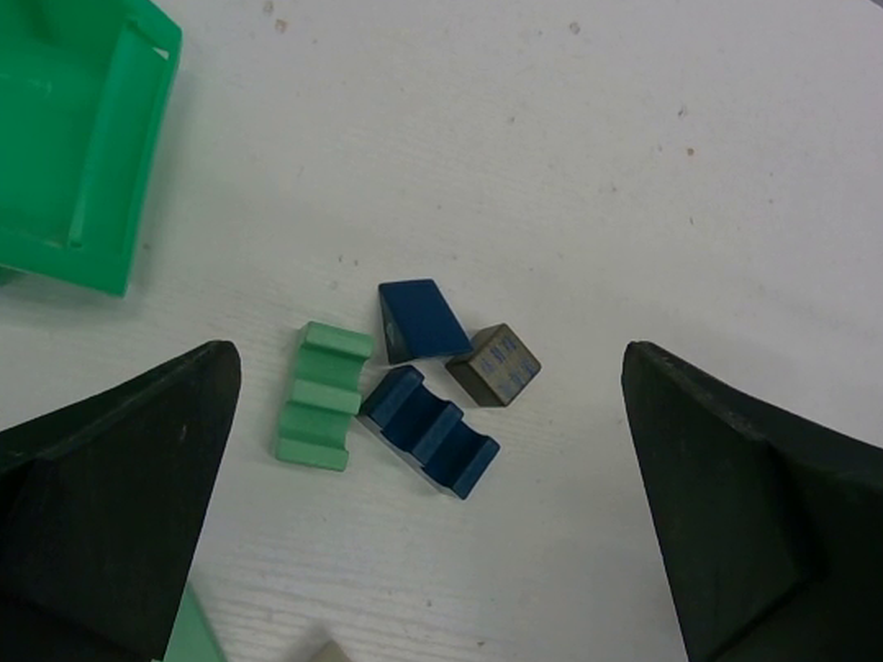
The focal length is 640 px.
Question: Measure how far the gray cube is from the gripper's fingertips.
Answer: 6.2 inches.

Question: How far ahead, along the approach direction, is the green plastic bin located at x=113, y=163 from the gripper fingers?
Answer: 4.7 inches.

Question: Along the direction of approach, how far does the light green stepped block located at x=321, y=397 lie ahead of the tips?
Answer: 2.5 inches.

Question: Are my fingertips within 10 inches of the dark blue stepped block located at x=428, y=430? (yes/no)
Answer: Yes.

Question: Measure the sideways offset of the pale green block located at x=195, y=643 from the jaws.
Answer: Left: 3.8 inches.

Question: How close are the fingertips to the blue wedge block located at x=420, y=317, distance-wise?
Answer: 6.0 inches.

